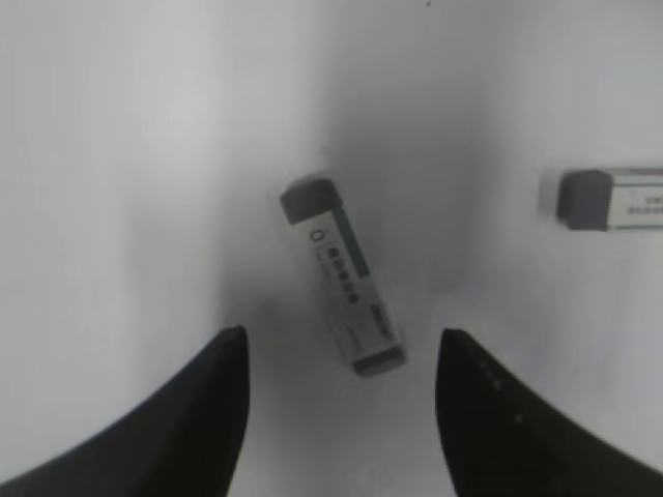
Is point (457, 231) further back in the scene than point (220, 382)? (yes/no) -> yes
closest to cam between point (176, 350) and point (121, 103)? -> point (121, 103)
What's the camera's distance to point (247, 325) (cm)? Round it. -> 15 centimetres
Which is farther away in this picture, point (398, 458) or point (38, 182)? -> point (398, 458)
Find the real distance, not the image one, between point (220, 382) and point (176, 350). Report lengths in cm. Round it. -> 7 centimetres
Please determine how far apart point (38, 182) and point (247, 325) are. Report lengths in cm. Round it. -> 7 centimetres
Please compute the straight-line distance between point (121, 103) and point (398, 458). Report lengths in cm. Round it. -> 14 centimetres
